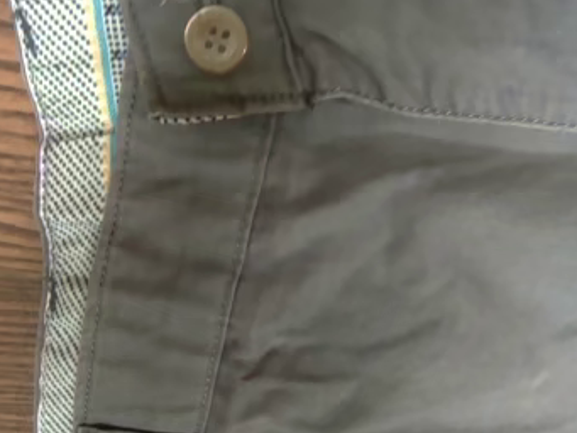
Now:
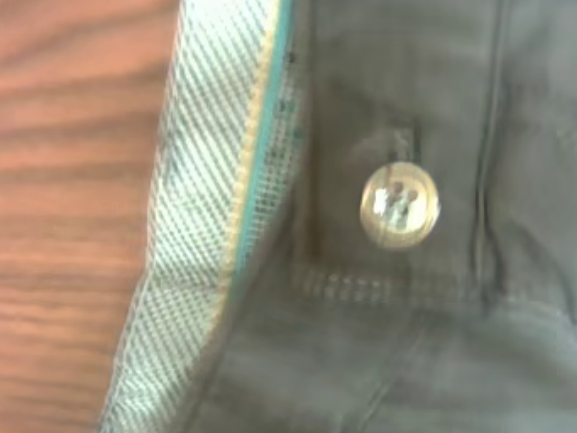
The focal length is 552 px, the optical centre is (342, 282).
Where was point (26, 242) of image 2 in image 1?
out of view
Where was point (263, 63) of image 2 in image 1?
out of view
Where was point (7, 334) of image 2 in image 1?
out of view
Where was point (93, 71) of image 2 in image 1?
out of view
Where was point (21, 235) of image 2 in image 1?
out of view
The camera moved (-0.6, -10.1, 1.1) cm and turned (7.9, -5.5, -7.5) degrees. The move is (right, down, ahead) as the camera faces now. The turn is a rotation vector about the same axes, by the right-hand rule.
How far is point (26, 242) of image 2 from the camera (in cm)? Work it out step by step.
Same point in image 1: out of view, so can't triangulate
Depth ≈ 13.1 cm
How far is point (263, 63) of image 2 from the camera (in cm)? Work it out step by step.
Same point in image 1: out of view, so can't triangulate
Depth ≈ 11.6 cm
